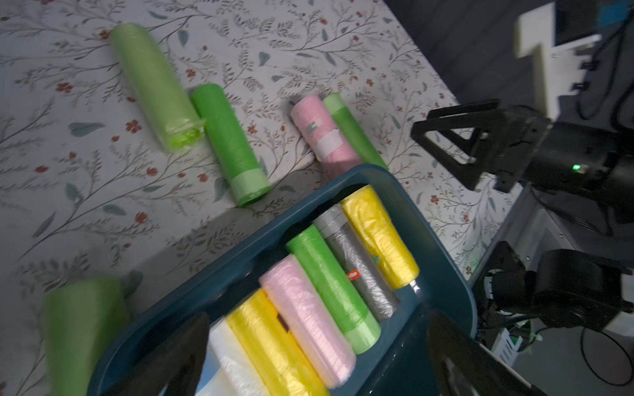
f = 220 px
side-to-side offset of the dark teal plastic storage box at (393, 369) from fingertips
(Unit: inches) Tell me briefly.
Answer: For the dark teal plastic storage box: 3.9 in right.
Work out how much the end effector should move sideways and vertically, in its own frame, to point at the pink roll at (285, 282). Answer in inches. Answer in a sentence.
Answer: In gripper coordinates, pointing the fingers straight at the pink roll at (285, 282) calls for a shift of 1.3 in left and 3.6 in down.
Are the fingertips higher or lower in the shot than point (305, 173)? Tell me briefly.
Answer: The fingertips are lower in the shot.
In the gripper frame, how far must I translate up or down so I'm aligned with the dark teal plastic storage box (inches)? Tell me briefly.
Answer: Around 8.9 in down, I think.
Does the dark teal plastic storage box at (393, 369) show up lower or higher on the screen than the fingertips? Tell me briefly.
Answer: The dark teal plastic storage box at (393, 369) is lower in the image.
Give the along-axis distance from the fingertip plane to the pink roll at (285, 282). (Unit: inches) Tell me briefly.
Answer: Still 4.3 in.
